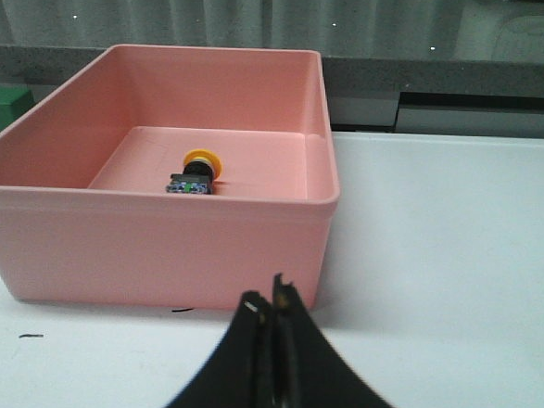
The Euclidean distance from the bin seen at <155, 248> to the button seen at <196, 172> measures 150 mm.
The depth at the button seen at <196, 172> is 425 mm.
The estimated depth of the bin seen at <155, 248> from the camera is 287 mm.
Relative to the camera, the spot at pixel <116, 382> sits at a depth of 276 mm.
The distance separating the spot at pixel <309, 98> and the spot at pixel <97, 172> is roughly 250 mm.
Looking through the camera, the spot at pixel <97, 172> is about 475 mm away.
In this image, the depth of the spot at pixel <309, 98> is roughly 535 mm.
The 3D distance between the spot at pixel <116, 382> and the spot at pixel <497, 363> comes to 238 mm.
